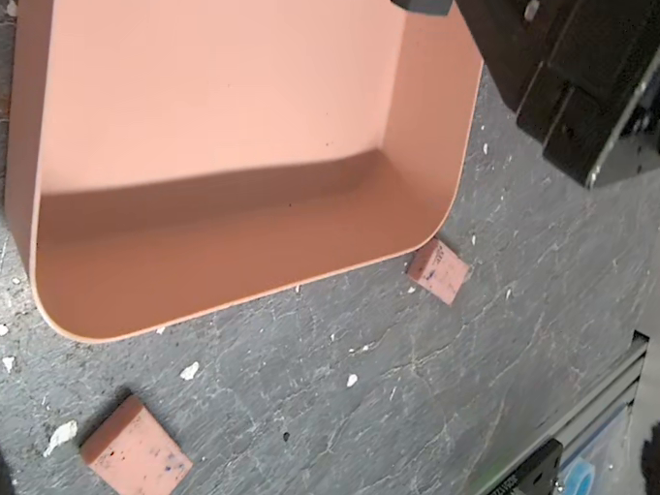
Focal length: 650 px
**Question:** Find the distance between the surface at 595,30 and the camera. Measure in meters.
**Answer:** 0.141

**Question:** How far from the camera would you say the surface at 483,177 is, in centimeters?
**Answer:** 38.3

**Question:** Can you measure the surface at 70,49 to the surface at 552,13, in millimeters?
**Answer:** 134

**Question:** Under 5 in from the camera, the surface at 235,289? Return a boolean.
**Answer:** False

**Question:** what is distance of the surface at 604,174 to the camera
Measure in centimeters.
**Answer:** 15.2

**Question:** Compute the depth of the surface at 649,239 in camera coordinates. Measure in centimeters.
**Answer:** 65.2

